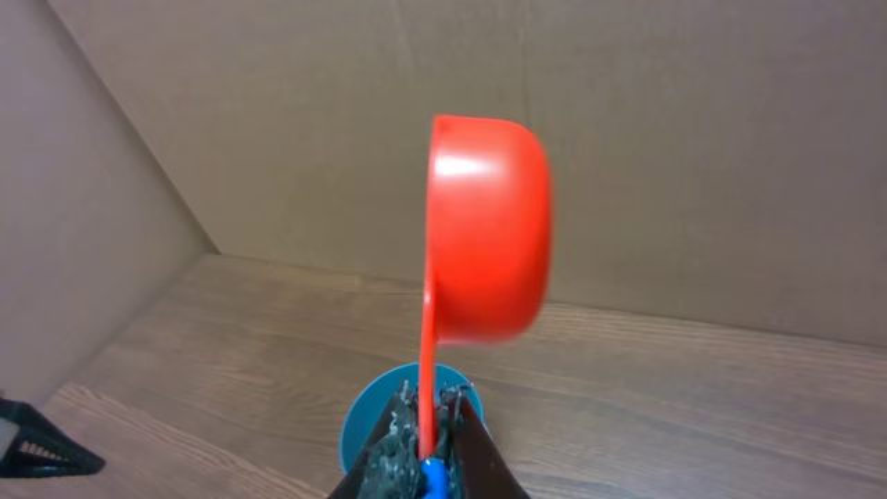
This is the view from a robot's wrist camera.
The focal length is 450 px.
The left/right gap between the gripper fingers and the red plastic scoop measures 0.010 m right.
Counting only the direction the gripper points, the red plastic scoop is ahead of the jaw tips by 0.011 m.
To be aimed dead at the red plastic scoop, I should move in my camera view up.
